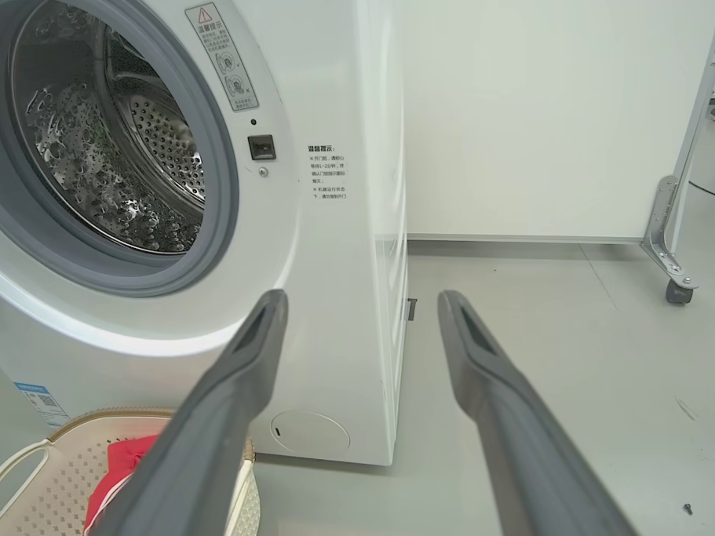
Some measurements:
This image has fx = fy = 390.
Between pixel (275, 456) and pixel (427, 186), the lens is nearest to pixel (275, 456).
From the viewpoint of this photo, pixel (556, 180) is 0.917 meters away.
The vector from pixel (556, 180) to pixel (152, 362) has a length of 0.904 meters.
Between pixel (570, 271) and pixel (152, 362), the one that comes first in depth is pixel (152, 362).
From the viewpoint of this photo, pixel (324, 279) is 0.387 meters away.
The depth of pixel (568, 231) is 0.977 meters.
